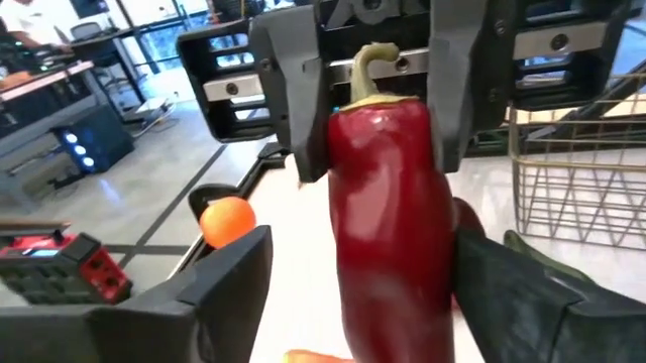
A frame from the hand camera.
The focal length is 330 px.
Prompt: Which piece, right or left, would the orange seen at x=227, y=220 land in if the picture were sliced top to bottom at a point between the dark red pepper seen at x=394, y=216 and the orange seen at x=227, y=220?
(A) left (B) right
Response: A

Prompt: If the dark red pepper seen at x=394, y=216 were spun around to face directly away from the orange seen at x=227, y=220, which side of the picture would it be facing, left or right?
(A) right (B) left
Response: A

